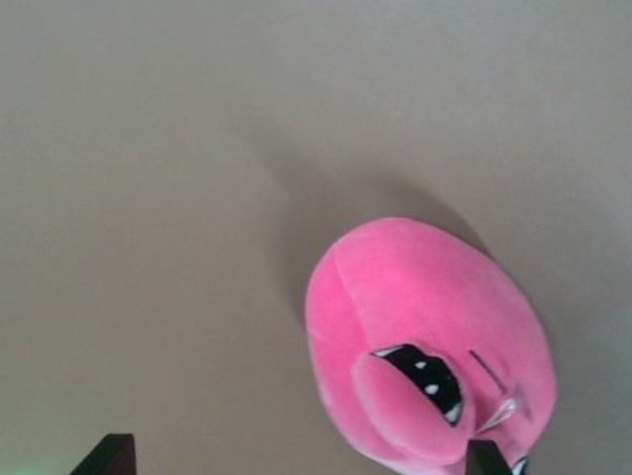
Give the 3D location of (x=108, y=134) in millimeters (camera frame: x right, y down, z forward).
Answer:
(-168, -83, 463)

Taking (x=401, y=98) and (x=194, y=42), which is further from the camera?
(x=194, y=42)

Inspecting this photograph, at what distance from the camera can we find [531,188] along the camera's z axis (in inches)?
15.05

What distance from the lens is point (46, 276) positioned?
1.692ft

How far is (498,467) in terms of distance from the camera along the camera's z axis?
0.129 meters

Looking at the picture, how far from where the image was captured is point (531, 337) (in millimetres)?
349

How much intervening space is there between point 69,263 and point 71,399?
0.462 feet

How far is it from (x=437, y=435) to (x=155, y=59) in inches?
13.40

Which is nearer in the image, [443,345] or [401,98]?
[443,345]

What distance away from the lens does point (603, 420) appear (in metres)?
0.407

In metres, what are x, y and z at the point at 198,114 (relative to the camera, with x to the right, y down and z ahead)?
(-0.090, -0.094, 0.436)

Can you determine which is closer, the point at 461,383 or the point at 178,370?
the point at 461,383

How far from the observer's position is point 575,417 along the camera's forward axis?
16.24 inches

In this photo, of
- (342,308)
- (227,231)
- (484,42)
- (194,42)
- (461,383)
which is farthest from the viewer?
(227,231)

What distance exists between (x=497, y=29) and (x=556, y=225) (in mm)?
138

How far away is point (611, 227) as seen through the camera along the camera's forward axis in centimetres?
37.4

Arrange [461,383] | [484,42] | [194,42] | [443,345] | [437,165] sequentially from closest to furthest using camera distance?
[461,383], [443,345], [484,42], [437,165], [194,42]

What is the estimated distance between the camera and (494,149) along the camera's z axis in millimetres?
382

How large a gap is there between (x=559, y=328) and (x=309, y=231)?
0.653ft

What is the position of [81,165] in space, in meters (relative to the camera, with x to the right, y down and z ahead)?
(-0.196, -0.060, 0.477)

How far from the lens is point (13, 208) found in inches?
19.99

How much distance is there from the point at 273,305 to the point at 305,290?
0.102 feet
